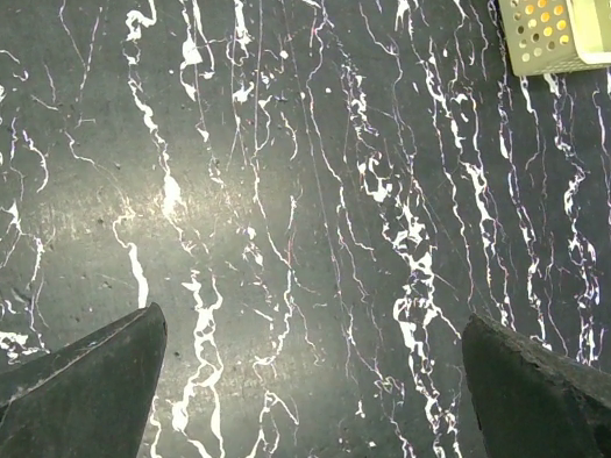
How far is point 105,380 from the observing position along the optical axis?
10.8 cm

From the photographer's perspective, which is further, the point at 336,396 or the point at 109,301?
the point at 336,396

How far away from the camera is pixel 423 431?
467 mm

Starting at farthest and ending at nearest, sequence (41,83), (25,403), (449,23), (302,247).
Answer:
(449,23) > (302,247) > (41,83) > (25,403)

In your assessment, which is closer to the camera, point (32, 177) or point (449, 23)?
point (32, 177)

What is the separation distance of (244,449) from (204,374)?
69mm

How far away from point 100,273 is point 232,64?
19.0 centimetres

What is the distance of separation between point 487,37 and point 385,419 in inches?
16.36

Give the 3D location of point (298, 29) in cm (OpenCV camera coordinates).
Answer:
(-0.6, -17.0, 43.6)

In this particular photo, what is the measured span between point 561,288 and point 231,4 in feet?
1.555

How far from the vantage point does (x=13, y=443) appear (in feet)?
0.250

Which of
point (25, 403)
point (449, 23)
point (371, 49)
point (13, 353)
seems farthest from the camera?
point (449, 23)

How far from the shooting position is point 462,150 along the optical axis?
1.710 ft

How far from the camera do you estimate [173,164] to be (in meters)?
0.375

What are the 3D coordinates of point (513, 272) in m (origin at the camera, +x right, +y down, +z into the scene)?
(0.229, 0.048, 0.545)

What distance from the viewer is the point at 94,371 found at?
0.104m

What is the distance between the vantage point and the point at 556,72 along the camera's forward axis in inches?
24.00

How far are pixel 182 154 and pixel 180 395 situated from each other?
0.178 meters

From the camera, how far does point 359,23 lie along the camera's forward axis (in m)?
0.469

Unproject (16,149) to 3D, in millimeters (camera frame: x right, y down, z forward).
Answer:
(-184, -51, 327)

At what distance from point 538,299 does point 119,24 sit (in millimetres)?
497

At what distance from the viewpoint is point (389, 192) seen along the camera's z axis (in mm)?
470
